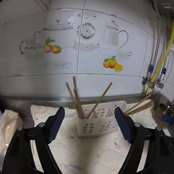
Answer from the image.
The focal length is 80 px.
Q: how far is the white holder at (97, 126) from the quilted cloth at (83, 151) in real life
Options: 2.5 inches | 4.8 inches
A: 4.8 inches
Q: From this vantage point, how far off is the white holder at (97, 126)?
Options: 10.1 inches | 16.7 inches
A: 10.1 inches
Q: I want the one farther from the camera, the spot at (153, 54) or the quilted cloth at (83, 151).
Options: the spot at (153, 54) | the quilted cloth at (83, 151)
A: the spot at (153, 54)
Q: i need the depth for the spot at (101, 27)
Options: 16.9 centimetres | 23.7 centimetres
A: 23.7 centimetres
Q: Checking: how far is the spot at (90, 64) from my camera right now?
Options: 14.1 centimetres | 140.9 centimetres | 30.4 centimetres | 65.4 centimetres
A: 30.4 centimetres
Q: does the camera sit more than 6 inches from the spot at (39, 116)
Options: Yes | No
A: Yes
